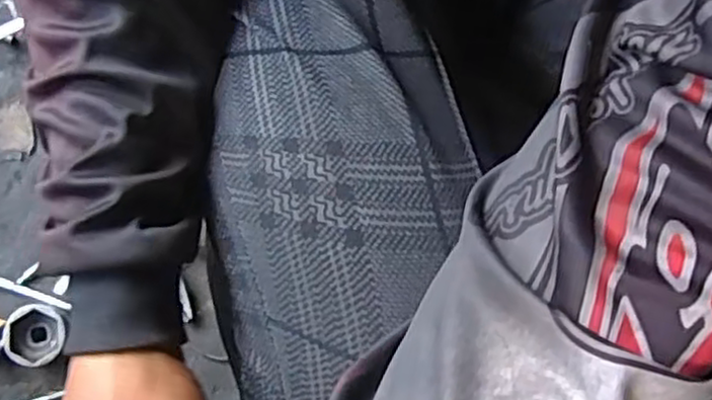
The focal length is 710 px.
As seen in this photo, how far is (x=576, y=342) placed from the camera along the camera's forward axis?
0.736ft

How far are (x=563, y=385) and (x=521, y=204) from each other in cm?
6.6

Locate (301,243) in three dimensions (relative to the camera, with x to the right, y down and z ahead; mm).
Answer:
(-25, 19, 315)

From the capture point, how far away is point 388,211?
1.029 ft

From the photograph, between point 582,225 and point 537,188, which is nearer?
point 582,225

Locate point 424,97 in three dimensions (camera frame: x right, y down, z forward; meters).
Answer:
(0.031, -0.048, 0.342)

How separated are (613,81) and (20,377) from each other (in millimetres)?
574

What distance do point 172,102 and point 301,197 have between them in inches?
2.93

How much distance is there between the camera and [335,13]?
1.113 feet

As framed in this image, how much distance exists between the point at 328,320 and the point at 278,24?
5.74 inches

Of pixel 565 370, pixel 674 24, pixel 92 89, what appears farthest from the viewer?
pixel 92 89

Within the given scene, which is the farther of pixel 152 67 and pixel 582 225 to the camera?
pixel 152 67

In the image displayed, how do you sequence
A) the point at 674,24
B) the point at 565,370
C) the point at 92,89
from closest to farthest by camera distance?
1. the point at 565,370
2. the point at 674,24
3. the point at 92,89

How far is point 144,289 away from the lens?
0.30 metres

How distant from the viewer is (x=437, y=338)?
250 mm

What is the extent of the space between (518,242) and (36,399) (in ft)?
1.75

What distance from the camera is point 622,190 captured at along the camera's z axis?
0.25m

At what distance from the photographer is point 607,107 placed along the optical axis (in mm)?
270

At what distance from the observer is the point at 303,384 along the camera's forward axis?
0.31 meters

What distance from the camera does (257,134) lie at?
1.087ft

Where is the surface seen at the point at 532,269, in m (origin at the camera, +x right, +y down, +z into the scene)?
(0.058, 0.024, 0.249)

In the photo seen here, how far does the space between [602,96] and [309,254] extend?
0.13m
